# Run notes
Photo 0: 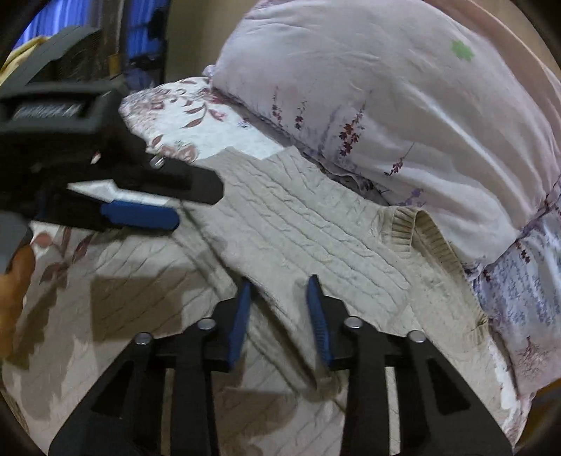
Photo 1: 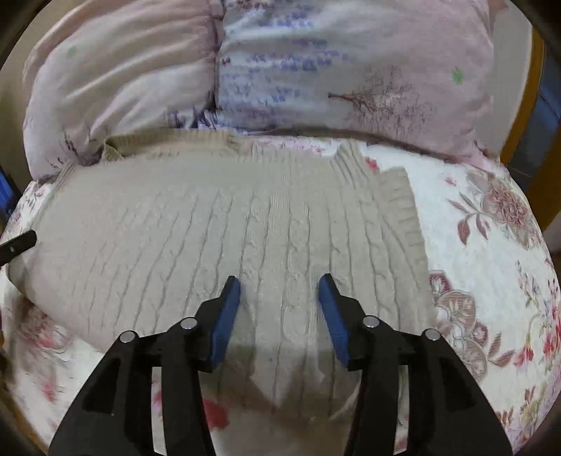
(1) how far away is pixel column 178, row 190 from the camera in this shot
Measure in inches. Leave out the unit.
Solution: 6.9
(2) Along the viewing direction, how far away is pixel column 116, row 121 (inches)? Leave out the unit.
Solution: 8.0
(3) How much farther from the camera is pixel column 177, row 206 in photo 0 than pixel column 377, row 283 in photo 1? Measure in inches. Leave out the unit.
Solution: 2.1
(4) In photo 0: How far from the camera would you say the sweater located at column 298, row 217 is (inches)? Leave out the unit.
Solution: 7.2
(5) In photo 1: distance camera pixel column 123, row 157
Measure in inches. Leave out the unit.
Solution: 9.2
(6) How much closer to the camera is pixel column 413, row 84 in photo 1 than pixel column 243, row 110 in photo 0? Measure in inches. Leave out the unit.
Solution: 5.9
